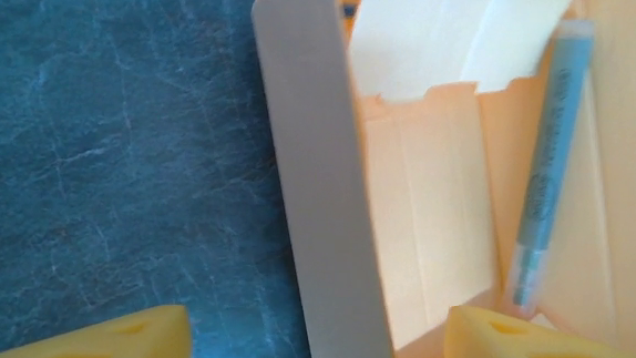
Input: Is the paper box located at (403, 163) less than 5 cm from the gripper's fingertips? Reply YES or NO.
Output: NO
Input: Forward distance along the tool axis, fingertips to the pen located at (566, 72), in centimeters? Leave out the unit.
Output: 7.3
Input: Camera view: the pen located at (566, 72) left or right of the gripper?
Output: right
